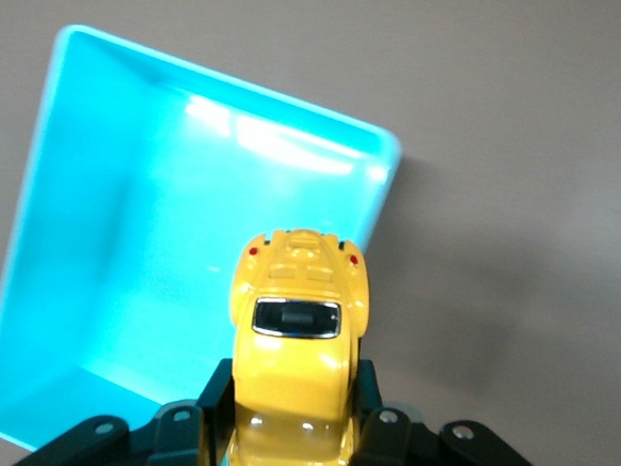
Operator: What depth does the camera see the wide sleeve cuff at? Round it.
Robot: I can't answer that: there isn't a wide sleeve cuff in the photo.
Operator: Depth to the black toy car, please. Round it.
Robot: I don't see a black toy car.
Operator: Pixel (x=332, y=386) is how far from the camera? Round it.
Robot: Depth: 0.13 m.
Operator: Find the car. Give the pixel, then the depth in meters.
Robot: (x=295, y=343), 0.13 m
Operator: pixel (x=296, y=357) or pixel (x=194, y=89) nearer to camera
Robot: pixel (x=296, y=357)
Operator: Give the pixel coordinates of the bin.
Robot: (x=105, y=258)
